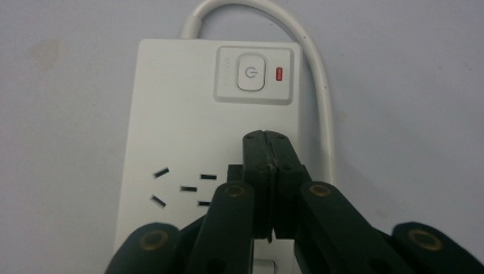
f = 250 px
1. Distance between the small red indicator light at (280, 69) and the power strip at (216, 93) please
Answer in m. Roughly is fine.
0.03 m
